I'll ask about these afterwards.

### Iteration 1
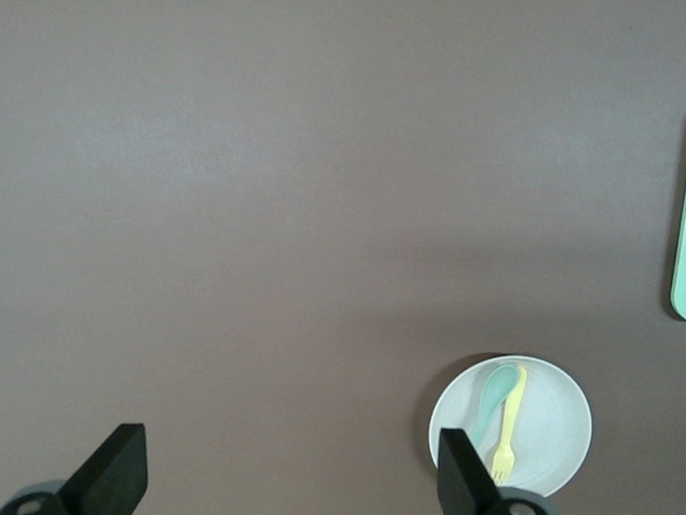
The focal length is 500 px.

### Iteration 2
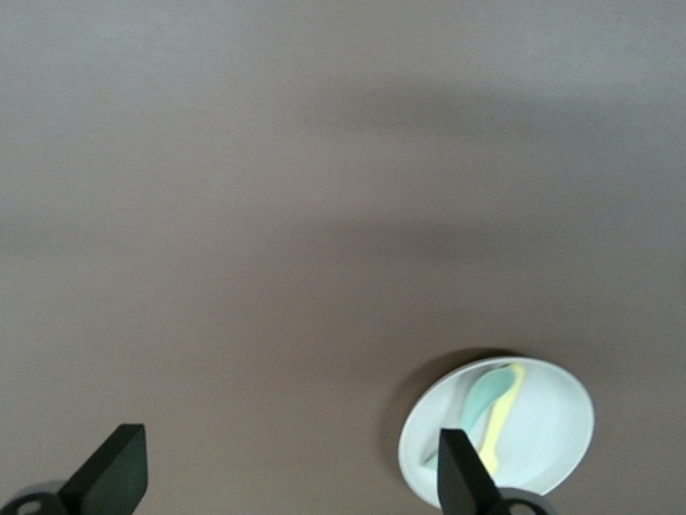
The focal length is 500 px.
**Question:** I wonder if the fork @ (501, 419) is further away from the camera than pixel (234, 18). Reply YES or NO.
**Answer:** YES


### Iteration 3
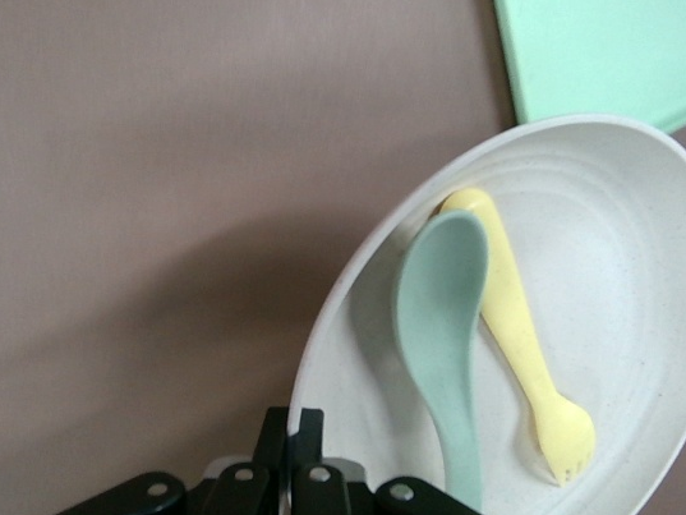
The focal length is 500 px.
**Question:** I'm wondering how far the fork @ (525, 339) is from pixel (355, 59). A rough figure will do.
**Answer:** 16 cm

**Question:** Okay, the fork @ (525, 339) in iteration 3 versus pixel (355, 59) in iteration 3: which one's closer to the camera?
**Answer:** the fork @ (525, 339) in iteration 3

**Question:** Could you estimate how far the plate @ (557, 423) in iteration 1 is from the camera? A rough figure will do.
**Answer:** 62 cm

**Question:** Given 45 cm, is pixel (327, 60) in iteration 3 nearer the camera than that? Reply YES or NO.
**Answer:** YES

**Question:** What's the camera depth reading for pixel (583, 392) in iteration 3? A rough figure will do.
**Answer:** 21 cm

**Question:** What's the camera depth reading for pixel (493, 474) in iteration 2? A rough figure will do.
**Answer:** 53 cm

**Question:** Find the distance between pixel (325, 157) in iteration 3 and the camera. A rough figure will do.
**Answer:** 25 cm

